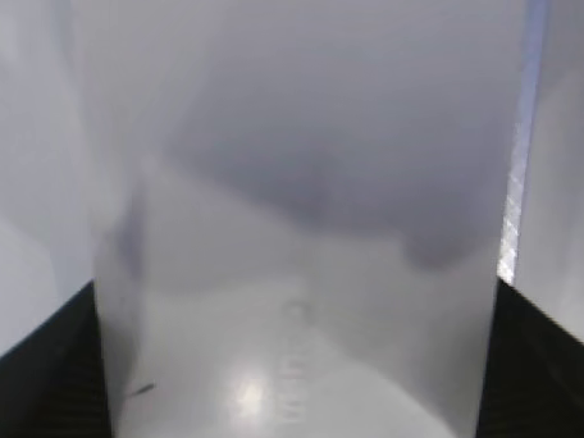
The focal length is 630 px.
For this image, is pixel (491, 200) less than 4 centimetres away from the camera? no
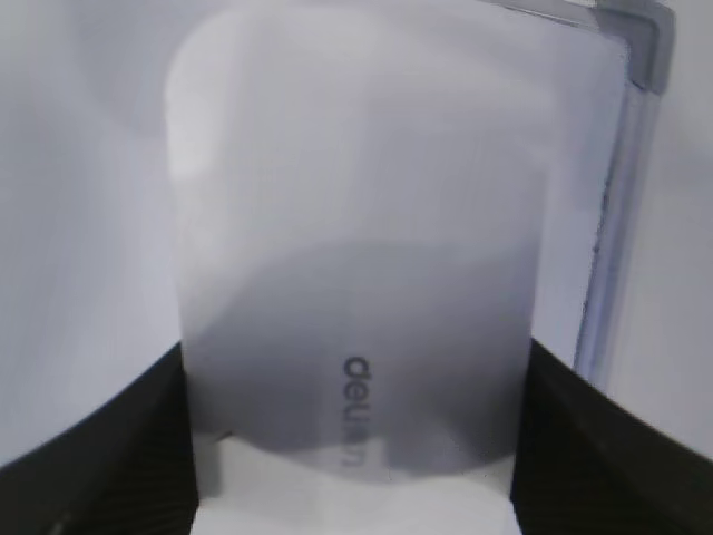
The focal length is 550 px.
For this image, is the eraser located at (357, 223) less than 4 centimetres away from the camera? no
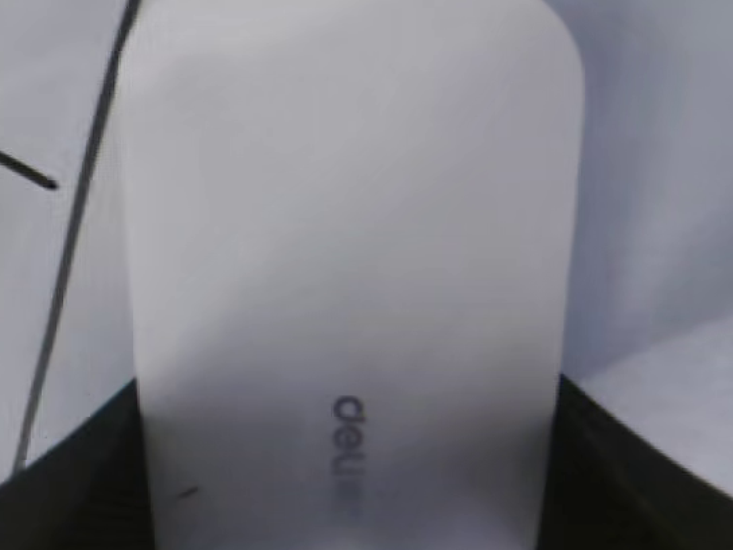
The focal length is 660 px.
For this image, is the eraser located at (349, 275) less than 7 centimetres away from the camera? no
